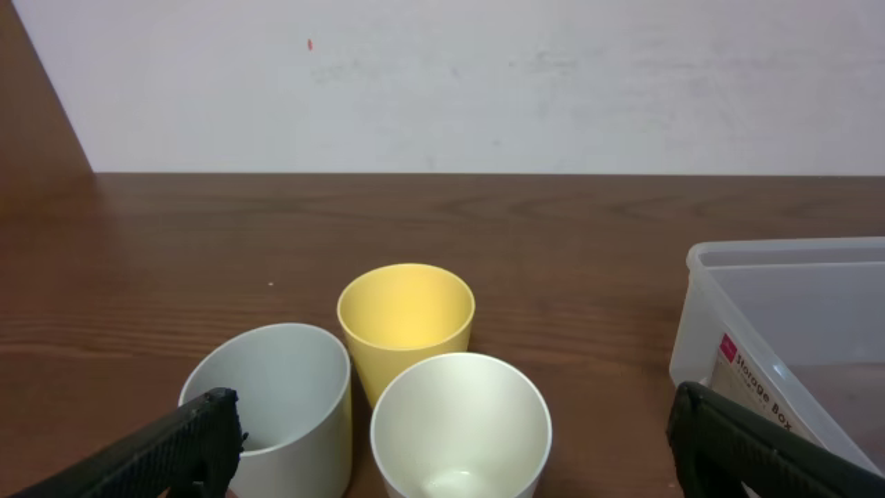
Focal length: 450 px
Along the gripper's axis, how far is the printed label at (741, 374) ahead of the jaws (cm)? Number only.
9.9
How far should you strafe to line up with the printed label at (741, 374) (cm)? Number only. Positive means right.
14.6
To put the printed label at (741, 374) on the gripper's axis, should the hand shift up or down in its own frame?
down
